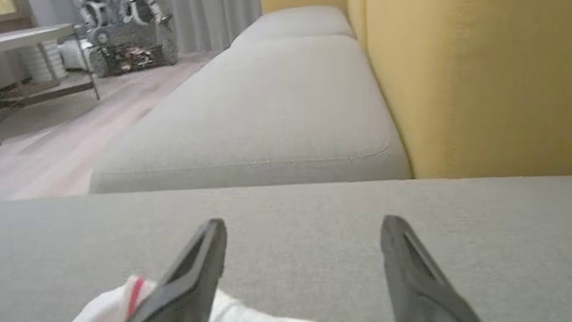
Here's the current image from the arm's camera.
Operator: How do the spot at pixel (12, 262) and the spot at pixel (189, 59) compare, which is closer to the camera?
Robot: Closer: the spot at pixel (12, 262)
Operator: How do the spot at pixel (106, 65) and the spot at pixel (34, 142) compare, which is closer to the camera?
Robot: Closer: the spot at pixel (34, 142)
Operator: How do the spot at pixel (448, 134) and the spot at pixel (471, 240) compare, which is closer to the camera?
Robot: Closer: the spot at pixel (471, 240)
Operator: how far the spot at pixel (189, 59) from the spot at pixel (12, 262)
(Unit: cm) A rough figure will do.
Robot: Approximately 336 cm.
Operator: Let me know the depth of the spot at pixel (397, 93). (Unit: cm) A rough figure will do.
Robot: Approximately 76 cm.
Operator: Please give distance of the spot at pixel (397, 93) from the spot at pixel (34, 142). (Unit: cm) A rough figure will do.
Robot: It comes to 184 cm.
